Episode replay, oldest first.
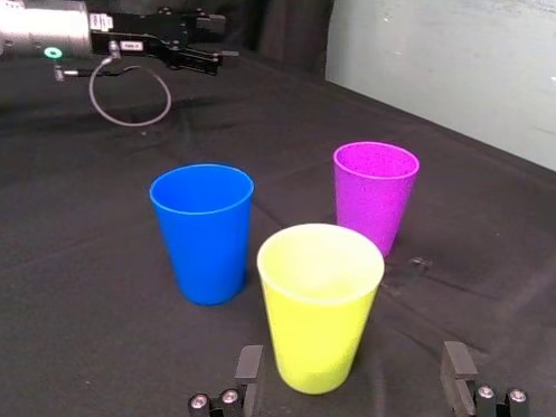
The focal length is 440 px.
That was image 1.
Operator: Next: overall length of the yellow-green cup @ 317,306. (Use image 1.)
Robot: 9.3 centimeters
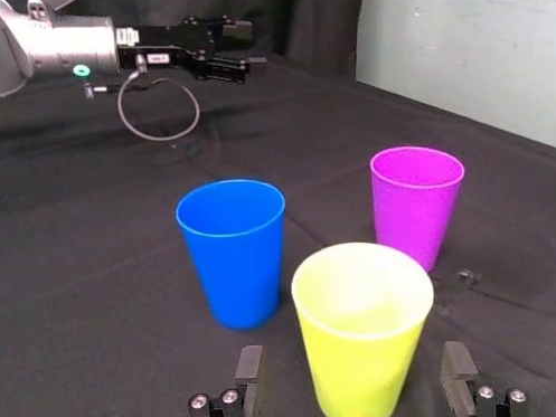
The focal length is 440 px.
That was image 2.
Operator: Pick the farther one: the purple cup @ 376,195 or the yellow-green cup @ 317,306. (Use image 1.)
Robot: The purple cup
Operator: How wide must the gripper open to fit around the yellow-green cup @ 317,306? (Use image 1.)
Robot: 5.6 centimeters
